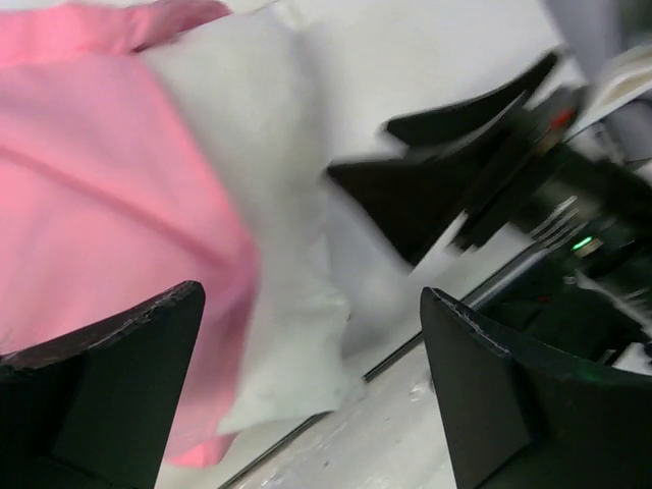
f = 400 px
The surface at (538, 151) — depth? Estimated at 6.7 inches.
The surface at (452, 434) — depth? Estimated at 4.3 inches.
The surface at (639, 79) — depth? Estimated at 6.7 inches.
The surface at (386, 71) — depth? Estimated at 17.1 inches.
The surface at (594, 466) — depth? Estimated at 2.2 inches.
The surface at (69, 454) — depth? Estimated at 2.9 inches.
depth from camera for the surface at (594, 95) Approximately 7.0 inches.
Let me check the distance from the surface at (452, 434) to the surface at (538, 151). ~4.9 inches
